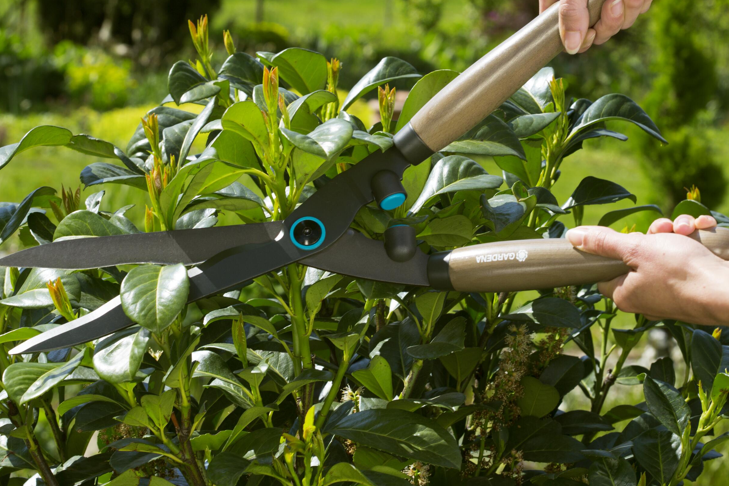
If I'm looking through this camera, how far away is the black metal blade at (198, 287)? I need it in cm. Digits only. 89.0
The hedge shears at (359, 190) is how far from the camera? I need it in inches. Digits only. 37.1
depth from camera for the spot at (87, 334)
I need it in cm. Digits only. 86.5
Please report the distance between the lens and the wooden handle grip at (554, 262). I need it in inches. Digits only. 36.4
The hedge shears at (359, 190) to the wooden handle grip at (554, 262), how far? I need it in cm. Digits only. 16.2
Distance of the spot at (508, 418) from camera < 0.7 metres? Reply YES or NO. NO
